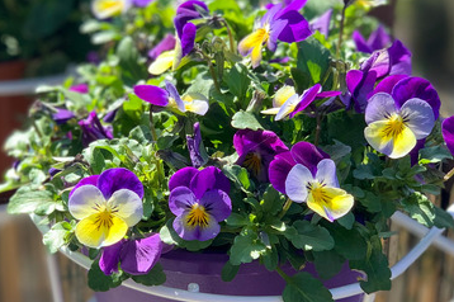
How far into the scene is the pansy flower at 311,180, counting from the camera (m)?
Depth: 0.703 m.

What's the camera depth reading for the point at 334,231 (m)?
Estimated at 0.734 m.

I'm checking: the point at 297,178 further than 2 m from the camera? Answer yes or no.
no

Which one is closer to the lens, the point at 445,130 or the point at 119,47, in this image?
Looks like the point at 445,130.

